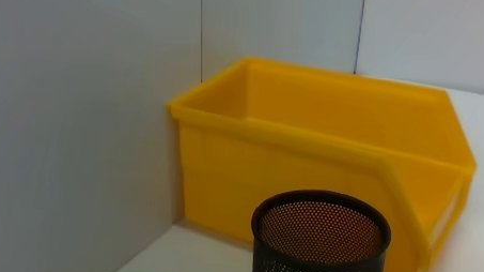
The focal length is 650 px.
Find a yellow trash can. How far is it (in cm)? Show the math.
Location: (379, 127)
Endpoints: (176, 99), (460, 213)
Size in the image = √((460 - 176)² + (213 - 99)²) = 306 px
Actual size ≈ 25.0 cm
Depth = focal length × actual size / size in the image = 650 × 25.0 / 306 = 53.1 cm
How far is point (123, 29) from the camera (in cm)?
45.9
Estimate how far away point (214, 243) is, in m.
0.566
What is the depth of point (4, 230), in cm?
41.0
